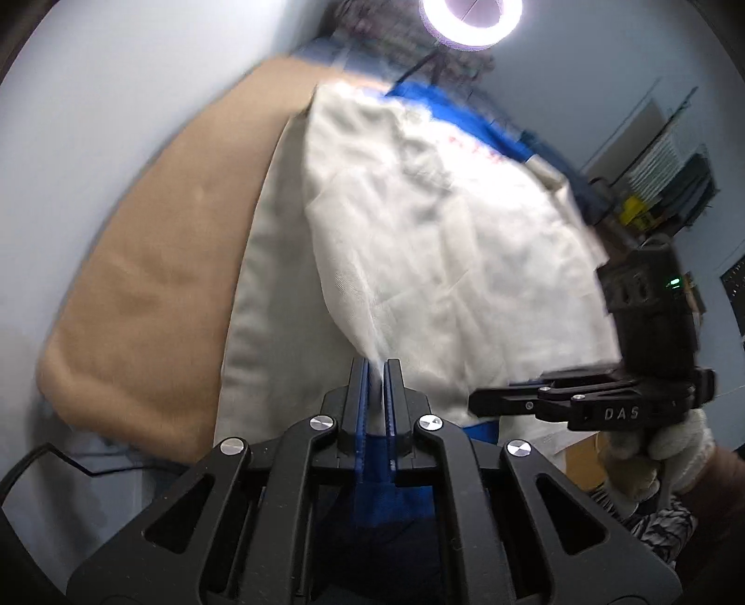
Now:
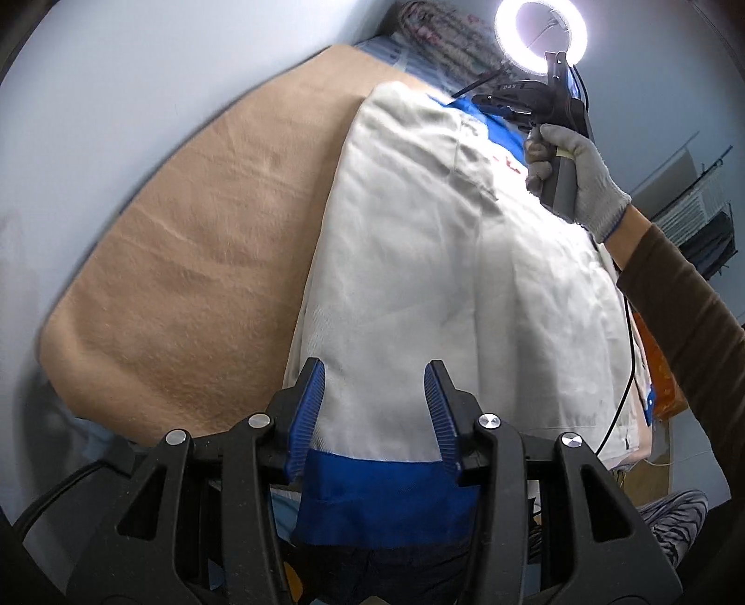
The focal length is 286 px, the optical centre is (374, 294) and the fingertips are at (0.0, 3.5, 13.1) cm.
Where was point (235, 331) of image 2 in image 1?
[184, 340]
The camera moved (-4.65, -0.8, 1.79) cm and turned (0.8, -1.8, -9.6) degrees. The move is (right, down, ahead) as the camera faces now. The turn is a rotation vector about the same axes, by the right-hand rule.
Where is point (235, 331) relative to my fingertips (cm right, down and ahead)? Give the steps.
Same point in image 1: (184, 340)
Lens distortion: too large to triangulate
Depth ≈ 13.6 cm
Right of the camera ≈ -7.3 cm
Down from the camera ≈ 1.9 cm
From the fingertips = (right, down, depth) - fingertips = (-7.3, 1.9, 13.6) - (0.0, 3.5, 13.1) = (-7.3, -1.6, 0.5) cm
Between the fingers? no
